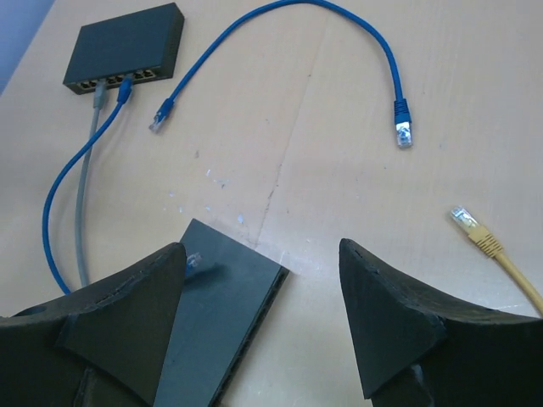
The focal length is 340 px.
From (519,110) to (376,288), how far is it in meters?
0.269

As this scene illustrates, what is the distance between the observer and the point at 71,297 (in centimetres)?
8.7

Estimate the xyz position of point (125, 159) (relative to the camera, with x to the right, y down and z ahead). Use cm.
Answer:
(-17.5, -5.4, 39.4)

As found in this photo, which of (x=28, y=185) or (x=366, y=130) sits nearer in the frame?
(x=366, y=130)

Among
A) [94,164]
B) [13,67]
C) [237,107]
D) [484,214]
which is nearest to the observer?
[484,214]

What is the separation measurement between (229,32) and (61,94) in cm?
26.5

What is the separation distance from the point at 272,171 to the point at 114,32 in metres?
0.311

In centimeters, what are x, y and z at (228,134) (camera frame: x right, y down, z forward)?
(-4.8, -7.7, 36.0)

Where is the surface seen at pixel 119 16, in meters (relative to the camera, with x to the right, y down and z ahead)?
(-0.231, -0.284, 0.496)

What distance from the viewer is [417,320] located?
7.0cm

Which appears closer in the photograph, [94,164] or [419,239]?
[419,239]

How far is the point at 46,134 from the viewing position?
0.457 metres

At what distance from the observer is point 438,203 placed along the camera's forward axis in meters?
0.271

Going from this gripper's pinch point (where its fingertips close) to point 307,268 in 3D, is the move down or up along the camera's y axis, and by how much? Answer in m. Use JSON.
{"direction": "down", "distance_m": 0.034}

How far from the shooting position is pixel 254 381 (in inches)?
10.62

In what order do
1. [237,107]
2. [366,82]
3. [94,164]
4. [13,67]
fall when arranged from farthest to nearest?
[13,67]
[94,164]
[237,107]
[366,82]

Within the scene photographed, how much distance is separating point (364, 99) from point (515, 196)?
153mm

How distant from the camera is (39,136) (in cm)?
46.1

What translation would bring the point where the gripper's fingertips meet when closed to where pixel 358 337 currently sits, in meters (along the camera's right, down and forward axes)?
(0.035, 0.028, -0.030)

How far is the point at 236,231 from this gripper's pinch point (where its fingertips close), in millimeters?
173

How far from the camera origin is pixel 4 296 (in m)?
0.384

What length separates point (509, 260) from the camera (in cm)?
23.8

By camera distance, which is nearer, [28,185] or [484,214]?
[484,214]

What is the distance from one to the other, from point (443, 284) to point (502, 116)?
0.151 metres

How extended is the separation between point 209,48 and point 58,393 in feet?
1.349

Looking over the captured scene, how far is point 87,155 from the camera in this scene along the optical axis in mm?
409

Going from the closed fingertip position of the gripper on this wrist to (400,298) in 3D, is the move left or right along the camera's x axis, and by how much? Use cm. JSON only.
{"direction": "right", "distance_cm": 3.7}
